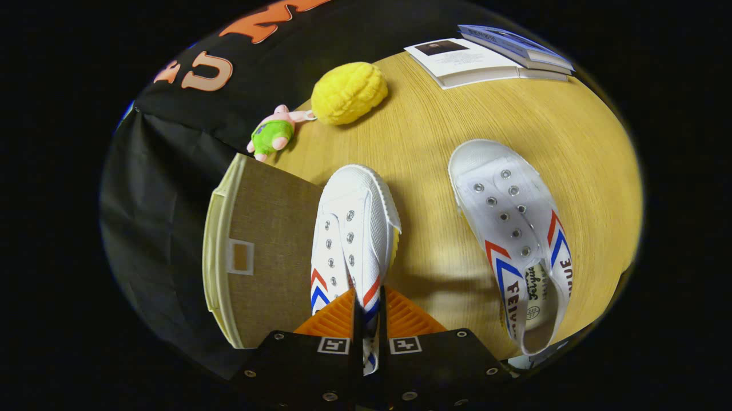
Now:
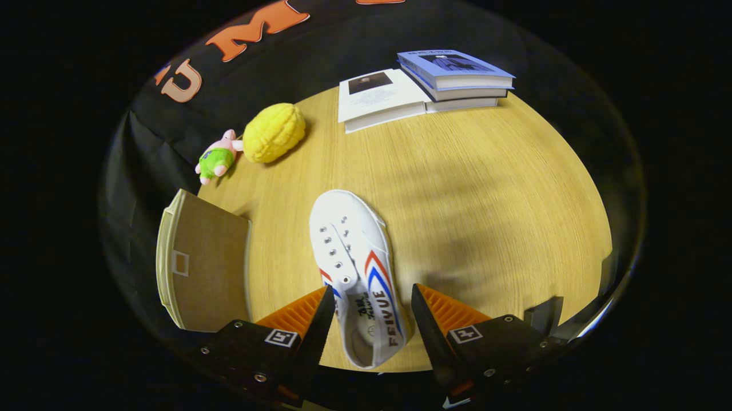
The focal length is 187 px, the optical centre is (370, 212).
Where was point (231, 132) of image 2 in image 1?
[283, 107]
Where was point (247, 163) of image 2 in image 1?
[313, 131]
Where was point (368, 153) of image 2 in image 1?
[484, 108]
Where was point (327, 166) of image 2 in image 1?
[439, 120]
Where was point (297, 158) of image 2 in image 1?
[389, 115]
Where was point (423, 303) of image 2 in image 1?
on the gripper
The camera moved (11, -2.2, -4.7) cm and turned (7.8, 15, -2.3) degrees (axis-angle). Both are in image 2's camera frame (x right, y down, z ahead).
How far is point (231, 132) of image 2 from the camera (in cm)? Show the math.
Match in image 1: (283, 107)
Lens distortion: too large to triangulate
Estimated depth: about 53.5 cm
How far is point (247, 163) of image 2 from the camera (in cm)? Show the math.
Match in image 1: (313, 131)
Lens distortion: too large to triangulate
Estimated depth: about 43.8 cm
